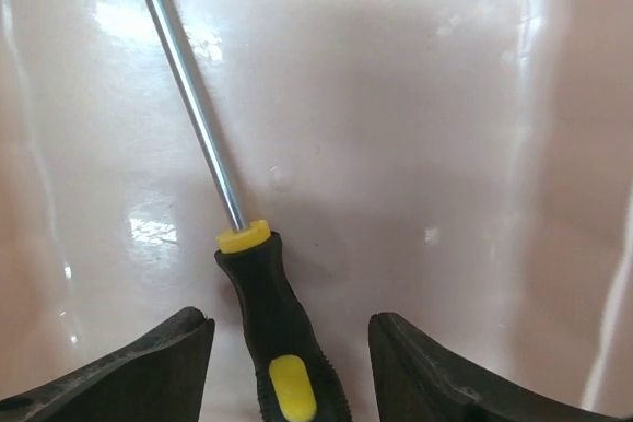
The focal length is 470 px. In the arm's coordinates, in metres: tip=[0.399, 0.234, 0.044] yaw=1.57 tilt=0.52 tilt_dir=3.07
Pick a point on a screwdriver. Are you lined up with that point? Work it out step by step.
Screwdriver: at (299, 388)
Spot straight below the gripper: (288, 316)
Gap right in the picture ≈ 0.003 m
Gap up in the picture ≈ -0.022 m
Picture right, in the arm's axes = (cos(yaw), sin(yaw)) = (cos(1.57), sin(1.57)) = (0.001, 1.000)
Picture up, in the arm's axes = (-sin(yaw), cos(yaw)) = (-1.000, 0.001)
Move = gap right × picture right + gap up × picture up = 0.003 × (0.001, 1.000) + (-0.022) × (-1.000, 0.001) = (0.022, 0.003) m
New position = tip + move = (0.399, 0.234) + (0.022, 0.003) = (0.421, 0.237) m
Length of the move = √(0.022² + 0.003²) = 0.022 m
Lined up (within 0.02 m)? 0.022 ≥ 0.02, so no
